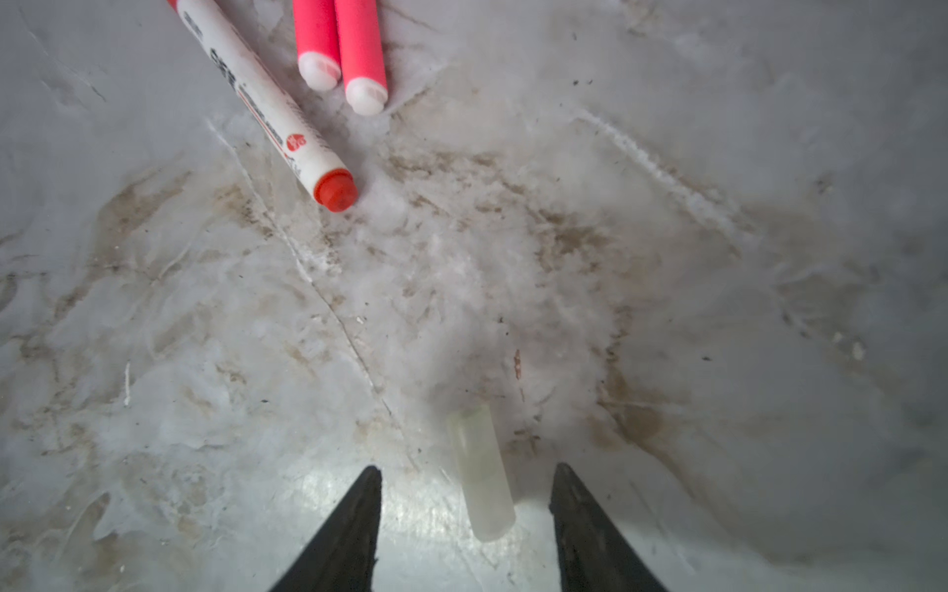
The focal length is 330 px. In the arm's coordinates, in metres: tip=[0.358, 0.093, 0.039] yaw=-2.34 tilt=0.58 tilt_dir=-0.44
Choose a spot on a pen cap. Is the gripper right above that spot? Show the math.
Pen cap: pixel (481, 461)
Going straight down, the gripper lands at: (482, 453)
Gap right in the picture ≈ -0.001 m
Gap up in the picture ≈ -0.002 m
Picture right, in the arm's axes = (cos(yaw), sin(yaw)) = (cos(-2.34), sin(-2.34)) = (-0.696, -0.718)
Picture up, in the arm's axes = (-sin(yaw), cos(yaw)) = (0.718, -0.696)
Move = gap right × picture right + gap up × picture up = -0.001 × (-0.696, -0.718) + (-0.002) × (0.718, -0.696) = (-0.001, 0.002) m
New position = tip + move = (0.358, 0.093) + (-0.001, 0.002) = (0.357, 0.095) m
Distance to move = √((-0.001)² + 0.002²) = 0.002 m
Lined up (within 0.02 m)? 0.002 < 0.02, so yes
